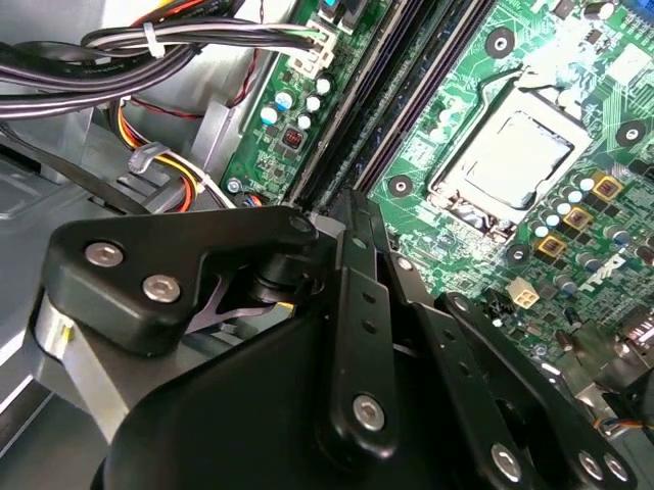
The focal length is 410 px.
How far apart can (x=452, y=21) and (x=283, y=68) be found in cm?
7.3

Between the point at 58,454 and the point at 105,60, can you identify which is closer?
the point at 105,60

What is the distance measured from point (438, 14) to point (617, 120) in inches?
3.75

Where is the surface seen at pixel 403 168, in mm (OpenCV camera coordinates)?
(38, -36, 200)

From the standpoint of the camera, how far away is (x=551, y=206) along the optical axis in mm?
202

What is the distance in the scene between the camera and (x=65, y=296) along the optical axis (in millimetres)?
70

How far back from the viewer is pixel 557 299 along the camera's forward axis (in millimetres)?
228

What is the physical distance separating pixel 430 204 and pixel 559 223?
66 mm

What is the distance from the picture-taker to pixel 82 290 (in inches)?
2.67

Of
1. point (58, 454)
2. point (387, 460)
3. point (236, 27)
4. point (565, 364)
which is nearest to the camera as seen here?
point (387, 460)

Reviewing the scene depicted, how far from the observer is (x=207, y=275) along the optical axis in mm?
91

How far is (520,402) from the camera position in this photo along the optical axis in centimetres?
9.2

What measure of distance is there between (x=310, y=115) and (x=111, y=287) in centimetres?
13.3

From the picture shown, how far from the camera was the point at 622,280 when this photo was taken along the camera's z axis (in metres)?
0.219

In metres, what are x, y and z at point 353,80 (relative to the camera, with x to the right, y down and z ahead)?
(0.012, -0.070, 0.174)

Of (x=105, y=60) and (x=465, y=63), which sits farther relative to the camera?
(x=465, y=63)

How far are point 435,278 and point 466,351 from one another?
0.462 feet

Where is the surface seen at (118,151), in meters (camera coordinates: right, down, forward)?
(-0.108, -0.048, 0.210)

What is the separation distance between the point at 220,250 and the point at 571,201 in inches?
6.93

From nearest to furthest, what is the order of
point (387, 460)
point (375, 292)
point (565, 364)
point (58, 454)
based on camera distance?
point (387, 460) < point (375, 292) < point (58, 454) < point (565, 364)

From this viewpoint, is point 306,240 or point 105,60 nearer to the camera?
point 306,240

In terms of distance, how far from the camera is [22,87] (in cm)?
12.4

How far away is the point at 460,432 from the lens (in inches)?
2.67
